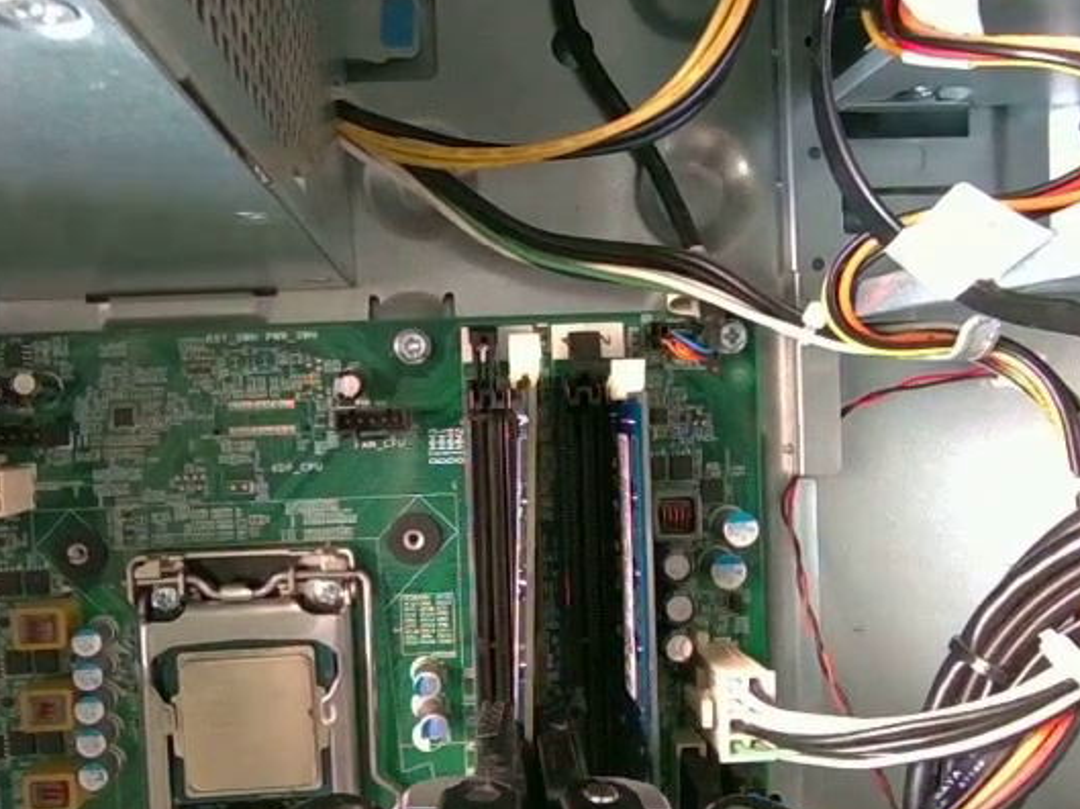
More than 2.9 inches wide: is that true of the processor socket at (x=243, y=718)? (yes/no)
no

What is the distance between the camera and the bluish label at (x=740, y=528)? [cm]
17.9 centimetres

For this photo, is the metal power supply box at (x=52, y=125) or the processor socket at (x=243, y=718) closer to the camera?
the metal power supply box

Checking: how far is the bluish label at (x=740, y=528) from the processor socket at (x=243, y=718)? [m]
0.118 metres

